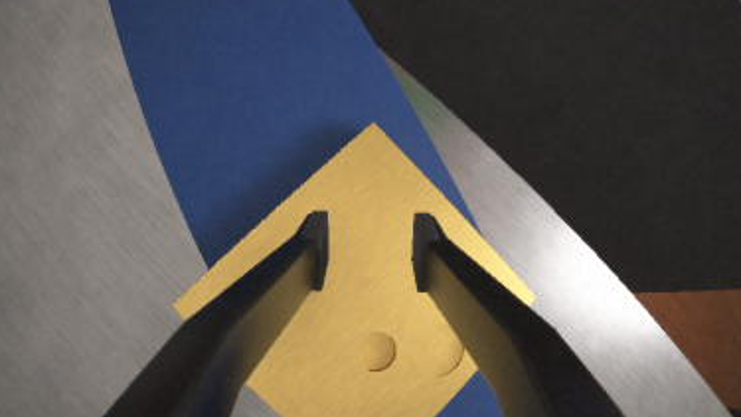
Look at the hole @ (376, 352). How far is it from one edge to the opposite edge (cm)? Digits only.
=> 3
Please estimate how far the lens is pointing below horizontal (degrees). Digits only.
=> 75
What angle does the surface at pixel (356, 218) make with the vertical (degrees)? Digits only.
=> 90
